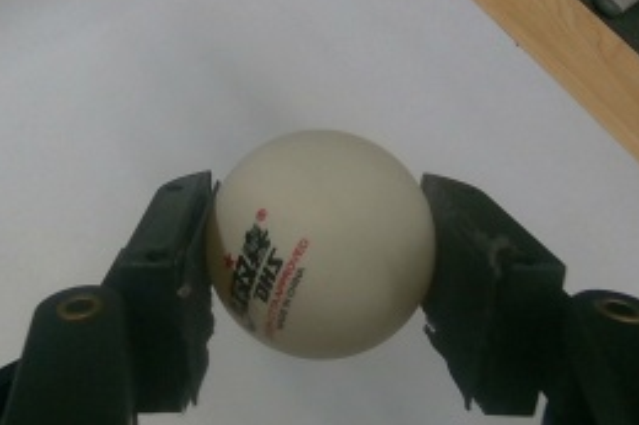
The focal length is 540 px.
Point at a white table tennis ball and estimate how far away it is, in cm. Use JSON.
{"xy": [323, 234], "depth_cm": 8.1}
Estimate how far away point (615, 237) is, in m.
0.316
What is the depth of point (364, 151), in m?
0.091
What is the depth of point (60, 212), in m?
0.275
